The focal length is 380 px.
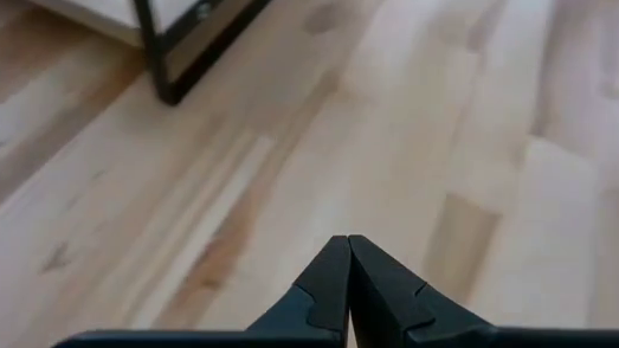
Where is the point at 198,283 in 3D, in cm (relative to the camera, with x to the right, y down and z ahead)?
(-4.7, 4.7, 16.2)

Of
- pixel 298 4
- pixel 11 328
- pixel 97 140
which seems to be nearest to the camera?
pixel 11 328

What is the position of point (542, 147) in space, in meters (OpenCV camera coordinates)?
(0.144, -0.016, 0.233)

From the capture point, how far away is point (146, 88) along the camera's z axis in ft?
0.70

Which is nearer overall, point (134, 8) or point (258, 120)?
point (134, 8)

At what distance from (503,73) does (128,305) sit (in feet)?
0.88

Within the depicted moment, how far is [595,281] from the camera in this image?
0.19 meters

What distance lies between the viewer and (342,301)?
6.6cm

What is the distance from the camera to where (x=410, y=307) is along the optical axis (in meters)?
0.06

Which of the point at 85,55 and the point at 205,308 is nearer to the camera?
the point at 205,308

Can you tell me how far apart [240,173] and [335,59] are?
105 mm

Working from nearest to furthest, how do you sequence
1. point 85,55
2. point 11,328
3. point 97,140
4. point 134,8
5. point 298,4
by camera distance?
point 11,328
point 134,8
point 97,140
point 85,55
point 298,4

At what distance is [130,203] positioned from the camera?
0.18 m

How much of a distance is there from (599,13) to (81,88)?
40.4cm

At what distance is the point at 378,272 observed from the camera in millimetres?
79

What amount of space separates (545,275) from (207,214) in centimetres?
16.8

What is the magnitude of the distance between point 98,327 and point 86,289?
1.7cm

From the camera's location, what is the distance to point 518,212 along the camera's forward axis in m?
0.20

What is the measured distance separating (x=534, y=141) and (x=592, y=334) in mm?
233

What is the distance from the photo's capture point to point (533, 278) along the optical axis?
0.603ft

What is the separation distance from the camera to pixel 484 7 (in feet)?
1.01

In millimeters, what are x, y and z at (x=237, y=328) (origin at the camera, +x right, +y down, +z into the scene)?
(-30, 65, 159)

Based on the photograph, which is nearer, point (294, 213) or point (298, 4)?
point (294, 213)
